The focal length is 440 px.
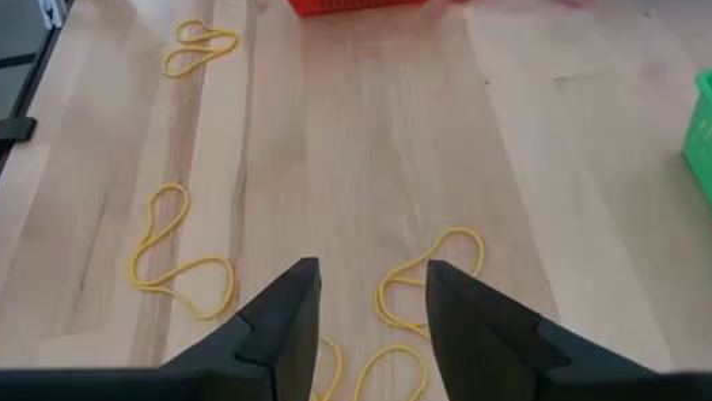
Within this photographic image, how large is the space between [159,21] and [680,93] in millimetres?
463

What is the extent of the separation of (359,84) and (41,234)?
277 millimetres

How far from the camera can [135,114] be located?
38.1 cm

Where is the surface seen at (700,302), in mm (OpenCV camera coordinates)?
(183, 54, 241)

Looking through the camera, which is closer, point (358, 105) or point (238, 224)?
point (238, 224)

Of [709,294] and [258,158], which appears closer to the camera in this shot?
[709,294]

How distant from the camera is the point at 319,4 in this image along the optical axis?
39.9 cm

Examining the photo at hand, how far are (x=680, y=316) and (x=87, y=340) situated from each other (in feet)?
1.15

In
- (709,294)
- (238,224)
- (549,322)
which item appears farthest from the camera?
(238,224)

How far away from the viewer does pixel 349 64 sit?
37.3 centimetres

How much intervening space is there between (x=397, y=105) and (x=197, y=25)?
0.24 metres

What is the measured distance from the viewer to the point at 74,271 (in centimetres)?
30.7

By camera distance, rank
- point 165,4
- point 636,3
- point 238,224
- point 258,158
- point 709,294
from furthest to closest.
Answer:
point 165,4, point 636,3, point 258,158, point 238,224, point 709,294

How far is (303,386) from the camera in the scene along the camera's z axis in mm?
81

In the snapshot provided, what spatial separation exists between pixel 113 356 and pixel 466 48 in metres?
0.34

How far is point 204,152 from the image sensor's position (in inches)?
13.62

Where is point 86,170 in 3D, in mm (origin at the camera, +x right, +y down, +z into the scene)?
(-226, -25, 356)

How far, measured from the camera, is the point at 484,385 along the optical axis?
0.248 feet

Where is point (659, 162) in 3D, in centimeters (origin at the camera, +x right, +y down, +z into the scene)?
(19.1, -2.4, 28.5)

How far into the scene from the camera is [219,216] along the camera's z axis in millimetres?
313

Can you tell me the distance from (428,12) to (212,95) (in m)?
0.20

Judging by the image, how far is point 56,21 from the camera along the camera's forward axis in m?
0.47

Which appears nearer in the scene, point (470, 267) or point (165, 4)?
point (470, 267)
